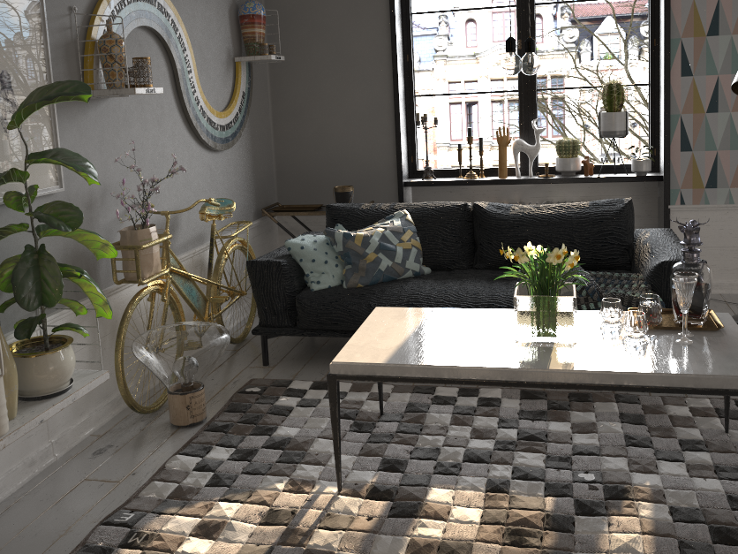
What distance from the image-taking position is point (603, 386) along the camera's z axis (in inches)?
101

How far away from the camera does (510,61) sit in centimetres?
264

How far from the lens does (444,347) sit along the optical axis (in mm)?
2871

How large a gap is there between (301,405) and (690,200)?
3043mm

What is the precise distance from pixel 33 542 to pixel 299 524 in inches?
35.4

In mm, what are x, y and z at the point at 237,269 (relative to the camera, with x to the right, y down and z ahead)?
(-864, -48, 5158)

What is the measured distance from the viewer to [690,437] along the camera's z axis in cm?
319

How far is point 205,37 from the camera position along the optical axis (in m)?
4.60

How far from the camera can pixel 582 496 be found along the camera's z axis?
279 cm

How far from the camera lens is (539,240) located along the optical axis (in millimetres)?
4286

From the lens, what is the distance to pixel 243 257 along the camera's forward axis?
17.2 ft

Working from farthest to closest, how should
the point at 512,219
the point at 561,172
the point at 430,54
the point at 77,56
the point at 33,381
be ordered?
1. the point at 430,54
2. the point at 561,172
3. the point at 512,219
4. the point at 77,56
5. the point at 33,381

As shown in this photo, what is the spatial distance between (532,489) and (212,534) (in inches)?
43.9

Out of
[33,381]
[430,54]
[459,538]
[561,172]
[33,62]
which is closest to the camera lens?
[459,538]

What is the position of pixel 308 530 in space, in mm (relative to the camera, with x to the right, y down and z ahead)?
(-199, 828, 2658)

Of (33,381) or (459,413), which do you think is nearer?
(33,381)

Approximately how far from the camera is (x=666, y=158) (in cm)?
509

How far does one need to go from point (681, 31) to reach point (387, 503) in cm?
371

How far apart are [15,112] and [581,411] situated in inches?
102

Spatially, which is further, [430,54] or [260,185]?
[430,54]

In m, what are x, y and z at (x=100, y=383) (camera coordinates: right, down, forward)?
(-1.05, 0.41, 3.11)

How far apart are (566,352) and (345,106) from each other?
3.26 meters

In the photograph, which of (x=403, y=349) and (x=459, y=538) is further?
(x=403, y=349)
